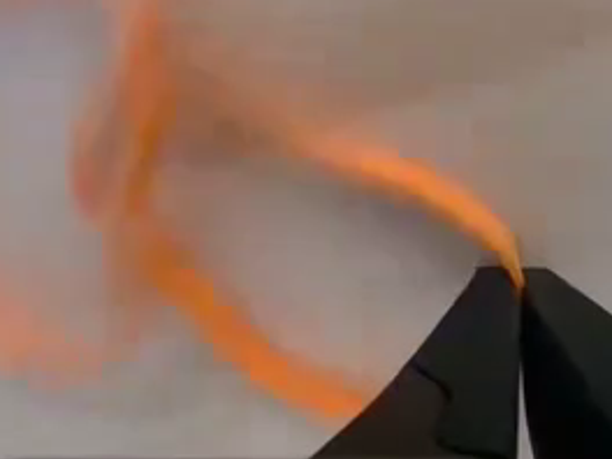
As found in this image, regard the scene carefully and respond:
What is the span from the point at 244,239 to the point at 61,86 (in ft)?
0.106

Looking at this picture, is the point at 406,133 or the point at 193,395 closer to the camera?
the point at 406,133

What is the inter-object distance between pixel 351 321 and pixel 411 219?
20mm

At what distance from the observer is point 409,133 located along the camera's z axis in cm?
10.0

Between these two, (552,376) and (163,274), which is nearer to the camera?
(552,376)

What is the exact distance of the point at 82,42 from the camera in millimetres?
103

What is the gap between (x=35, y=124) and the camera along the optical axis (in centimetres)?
11.1

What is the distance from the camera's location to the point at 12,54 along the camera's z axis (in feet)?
0.348

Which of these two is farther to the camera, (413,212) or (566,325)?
(413,212)

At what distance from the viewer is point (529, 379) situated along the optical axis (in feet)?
0.283

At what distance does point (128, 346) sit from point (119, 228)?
0.022m

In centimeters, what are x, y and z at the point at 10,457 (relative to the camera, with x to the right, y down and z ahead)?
(-5.1, 4.0, 14.7)

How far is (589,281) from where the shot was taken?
0.105m

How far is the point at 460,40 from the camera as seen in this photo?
9.2 cm

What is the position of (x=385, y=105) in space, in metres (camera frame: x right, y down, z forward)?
(0.011, -0.016, 0.098)

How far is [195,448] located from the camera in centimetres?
13.7

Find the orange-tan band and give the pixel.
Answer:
(455, 200)

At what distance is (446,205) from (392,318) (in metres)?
0.021
